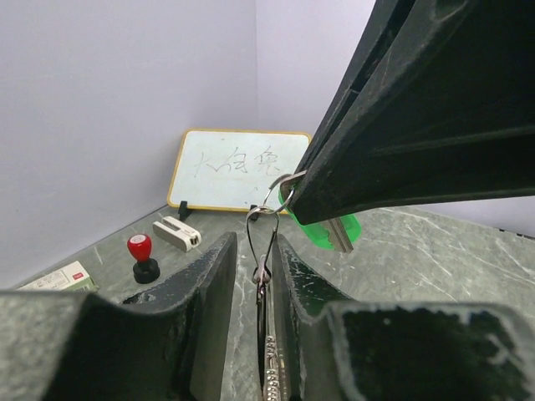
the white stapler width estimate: 5 cm
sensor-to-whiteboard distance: 72 cm
